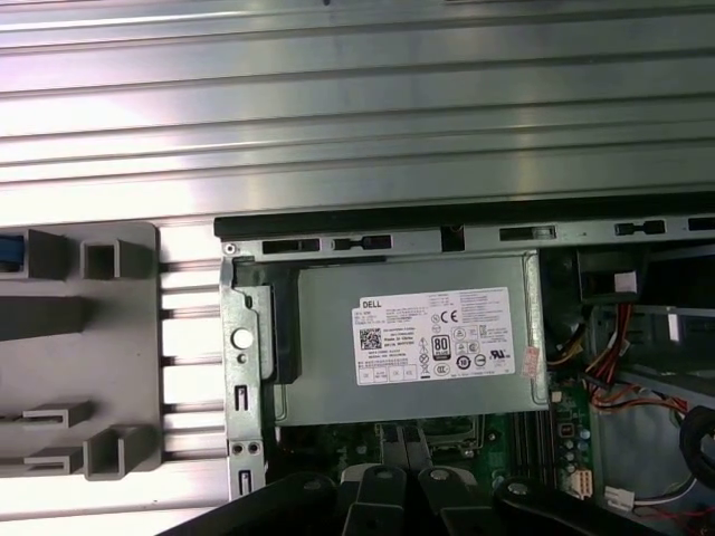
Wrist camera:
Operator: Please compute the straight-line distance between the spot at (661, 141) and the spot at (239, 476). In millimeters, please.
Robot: 420 mm
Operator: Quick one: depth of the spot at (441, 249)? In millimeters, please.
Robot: 208 mm
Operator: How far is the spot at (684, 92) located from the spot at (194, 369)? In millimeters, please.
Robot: 485 mm
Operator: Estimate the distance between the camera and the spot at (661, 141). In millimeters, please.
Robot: 379 mm
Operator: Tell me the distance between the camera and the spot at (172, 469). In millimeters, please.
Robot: 368 mm
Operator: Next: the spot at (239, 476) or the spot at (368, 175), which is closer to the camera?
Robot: the spot at (239, 476)
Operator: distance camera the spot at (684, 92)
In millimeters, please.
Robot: 381 mm
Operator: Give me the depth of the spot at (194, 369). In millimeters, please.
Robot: 371 mm
